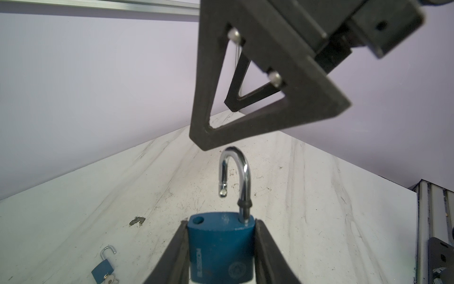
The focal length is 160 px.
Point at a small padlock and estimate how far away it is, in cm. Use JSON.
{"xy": [220, 232], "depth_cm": 8.3}
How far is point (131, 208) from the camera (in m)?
0.38
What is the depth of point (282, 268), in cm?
6.3
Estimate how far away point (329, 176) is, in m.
0.47
